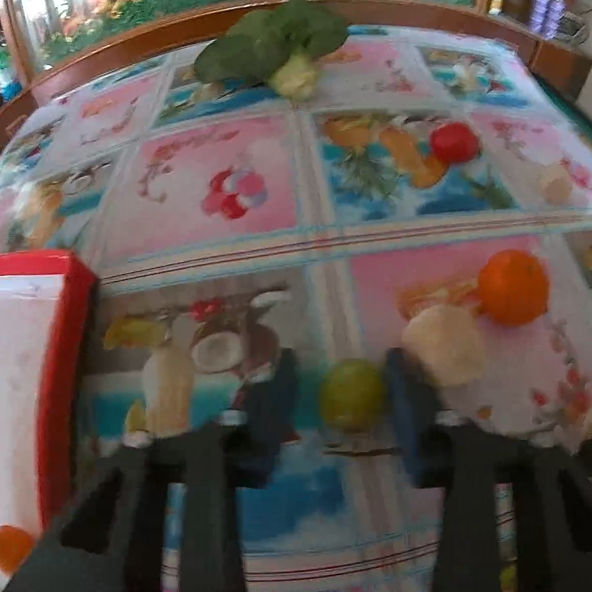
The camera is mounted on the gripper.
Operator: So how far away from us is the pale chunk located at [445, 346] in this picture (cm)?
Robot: 10.5cm.
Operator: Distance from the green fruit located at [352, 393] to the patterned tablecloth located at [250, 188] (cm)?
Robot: 13.3cm.
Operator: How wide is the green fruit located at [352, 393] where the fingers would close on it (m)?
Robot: 0.023m.
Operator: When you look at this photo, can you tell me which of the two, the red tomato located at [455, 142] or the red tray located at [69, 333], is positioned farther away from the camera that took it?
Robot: The red tomato.
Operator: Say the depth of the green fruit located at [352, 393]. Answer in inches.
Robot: 4.0in.
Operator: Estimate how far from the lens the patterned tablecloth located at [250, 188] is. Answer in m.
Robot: 0.179m.
